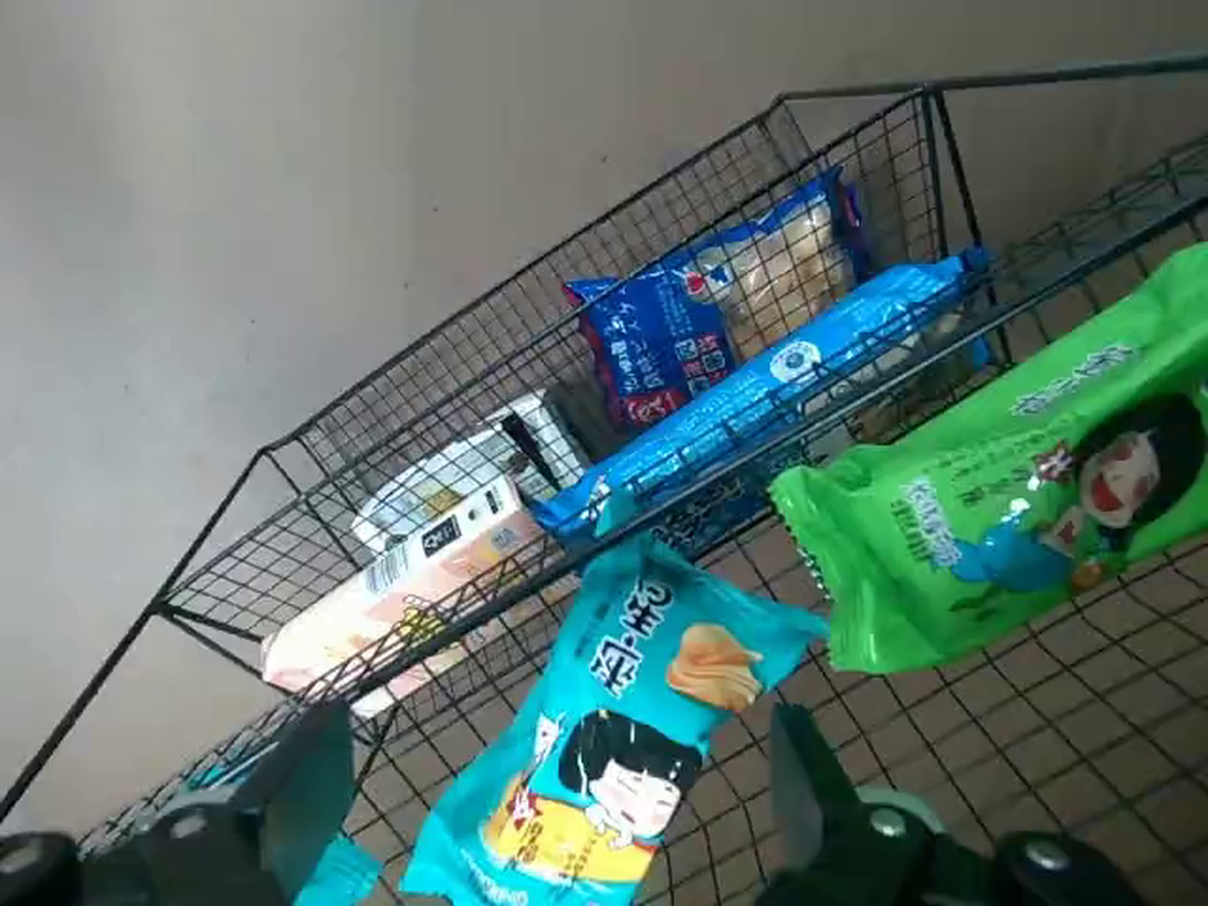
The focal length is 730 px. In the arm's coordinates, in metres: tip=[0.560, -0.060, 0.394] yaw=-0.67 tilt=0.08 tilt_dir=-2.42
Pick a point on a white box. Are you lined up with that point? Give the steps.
White box: at (442, 521)
Where the gripper would land: (566, 712)
Error right in the image ≈ -0.074 m
Error up in the image ≈ -0.015 m (measured in the arm's xy plane; from this camera angle, the point appears above the landing spot)
Image right, in the arm's axes = (cos(yaw), sin(yaw)) = (cos(-0.67), sin(-0.67)) = (0.784, -0.621)
Image up, in the arm's axes = (-sin(yaw), cos(yaw)) = (0.621, 0.784)
Move = error right × image right + error up × image up = -0.074 × (0.784, -0.621) + (-0.015) × (0.621, 0.784) = (-0.067, 0.034) m
Goal = tip + move = (0.560, -0.060) + (-0.067, 0.034) = (0.493, -0.026) m
Length of the move = √((-0.067)² + 0.034²) = 0.075 m
Lined up (within 0.02 m)? 0.075 ≥ 0.02, so no
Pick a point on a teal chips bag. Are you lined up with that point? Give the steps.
Teal chips bag: at (604, 727)
Where the gripper would land: (566, 712)
Error right in the image ≈ 0.008 m
Error up in the image ≈ -0.002 m
Image right, in the arm's axes = (cos(yaw), sin(yaw)) = (cos(-0.67), sin(-0.67)) = (0.784, -0.621)
Image up, in the arm's axes = (-sin(yaw), cos(yaw)) = (0.621, 0.784)
Move = error right × image right + error up × image up = 0.008 × (0.784, -0.621) + (-0.002) × (0.621, 0.784) = (0.005, -0.007) m
Goal = tip + move = (0.560, -0.060) + (0.005, -0.007) = (0.565, -0.067) m
Length of the move = √(0.005² + (-0.007)²) = 0.009 m
Lined up (within 0.02 m)? 0.009 < 0.02, so yes
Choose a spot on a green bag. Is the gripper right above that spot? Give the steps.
Green bag: at (1018, 493)
Where the gripper would land: (566, 712)
Error right in the image ≈ 0.089 m
Error up in the image ≈ 0.049 m
Image right, in the arm's axes = (cos(yaw), sin(yaw)) = (cos(-0.67), sin(-0.67)) = (0.784, -0.621)
Image up, in the arm's axes = (-sin(yaw), cos(yaw)) = (0.621, 0.784)
Move = error right × image right + error up × image up = 0.089 × (0.784, -0.621) + 0.049 × (0.621, 0.784) = (0.100, -0.017) m
Goal = tip + move = (0.560, -0.060) + (0.100, -0.017) = (0.660, -0.077) m
Length of the move = √(0.100² + (-0.017)²) = 0.101 m
Lined up (within 0.02 m)? 0.101 ≥ 0.02, so no
